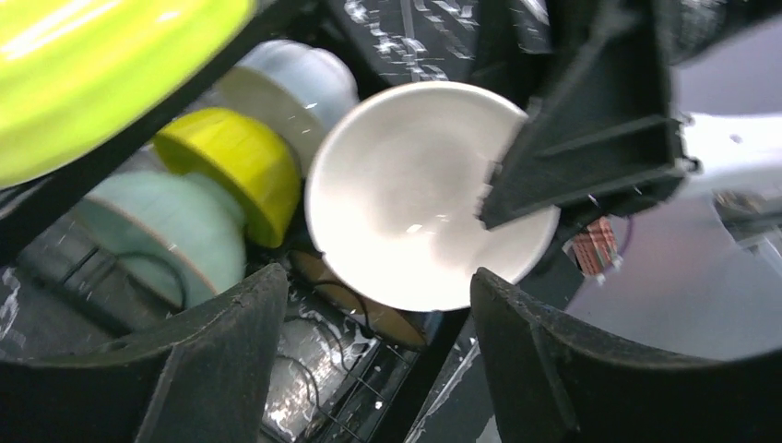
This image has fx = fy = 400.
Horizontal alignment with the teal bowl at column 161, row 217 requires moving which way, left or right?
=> Left, I think.
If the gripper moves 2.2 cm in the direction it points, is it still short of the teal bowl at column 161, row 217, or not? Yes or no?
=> Yes
